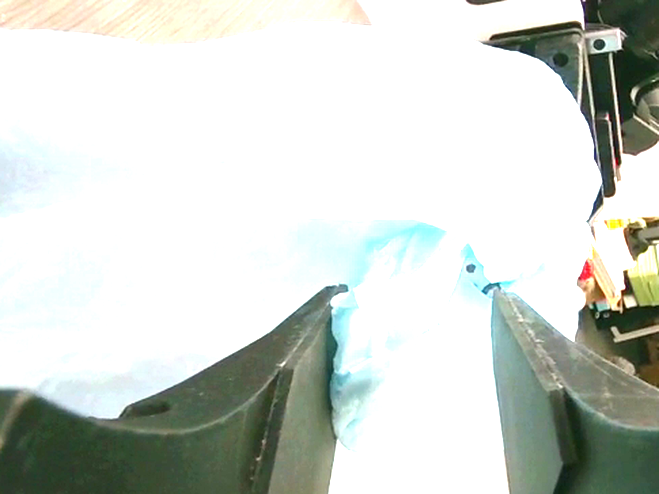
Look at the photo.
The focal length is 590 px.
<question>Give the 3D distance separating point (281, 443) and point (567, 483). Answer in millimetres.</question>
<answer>37 millimetres</answer>
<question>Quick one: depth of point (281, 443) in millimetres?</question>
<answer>81 millimetres</answer>
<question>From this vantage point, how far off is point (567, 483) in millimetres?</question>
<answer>65 millimetres</answer>
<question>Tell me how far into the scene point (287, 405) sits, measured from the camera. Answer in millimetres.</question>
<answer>87 millimetres</answer>
